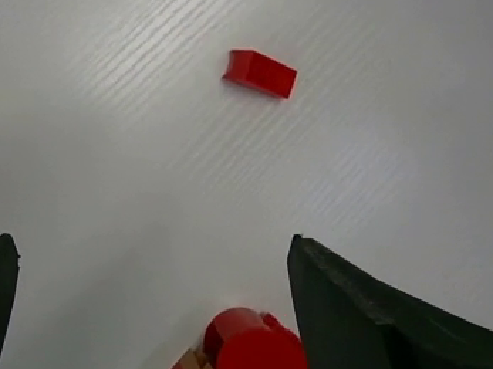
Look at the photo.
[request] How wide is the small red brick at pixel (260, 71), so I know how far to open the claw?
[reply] 0.019m
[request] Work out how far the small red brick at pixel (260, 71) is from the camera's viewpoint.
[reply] Maybe 0.281m.
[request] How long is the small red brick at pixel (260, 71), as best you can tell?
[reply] Somewhere around 0.037m.
